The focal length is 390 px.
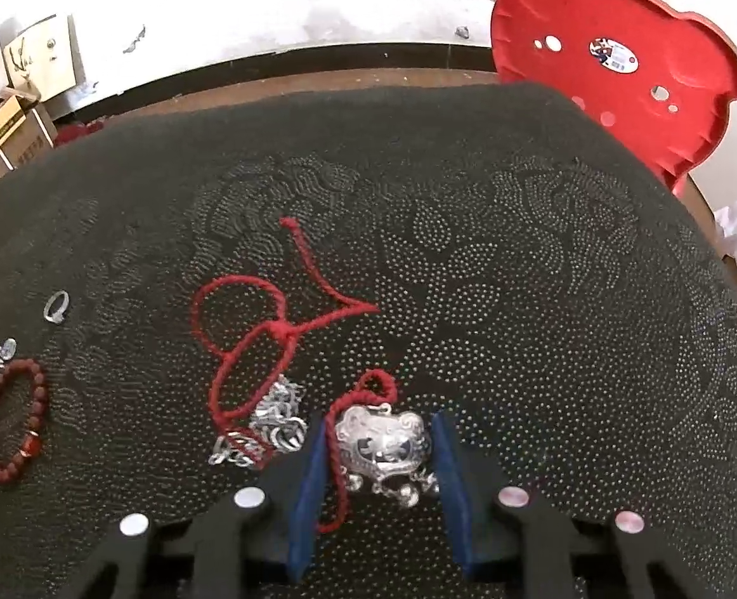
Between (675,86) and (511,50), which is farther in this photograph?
(511,50)

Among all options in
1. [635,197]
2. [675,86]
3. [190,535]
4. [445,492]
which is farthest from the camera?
[675,86]

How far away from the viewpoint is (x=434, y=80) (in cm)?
120.8

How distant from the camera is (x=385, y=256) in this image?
17.2 cm

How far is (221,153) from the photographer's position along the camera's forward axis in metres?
0.228

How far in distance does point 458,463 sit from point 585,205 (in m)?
0.170

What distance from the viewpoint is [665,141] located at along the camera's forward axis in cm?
36.5

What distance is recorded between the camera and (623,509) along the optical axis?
10.5cm

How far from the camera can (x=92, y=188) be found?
0.227 metres

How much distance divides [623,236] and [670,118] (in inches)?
13.16

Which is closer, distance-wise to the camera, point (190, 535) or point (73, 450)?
point (190, 535)

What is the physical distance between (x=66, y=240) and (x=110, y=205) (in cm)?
3.8

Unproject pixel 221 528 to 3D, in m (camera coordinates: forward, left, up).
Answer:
(0.064, 0.030, -0.045)

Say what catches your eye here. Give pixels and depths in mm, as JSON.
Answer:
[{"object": "silver lock pendant", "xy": [384, 450], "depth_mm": 112}]

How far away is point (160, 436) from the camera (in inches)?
5.08

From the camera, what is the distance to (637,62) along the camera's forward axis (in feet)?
0.975

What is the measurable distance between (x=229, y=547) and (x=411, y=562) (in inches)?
2.76

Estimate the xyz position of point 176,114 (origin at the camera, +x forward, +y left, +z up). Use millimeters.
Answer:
(276, 164, 160)
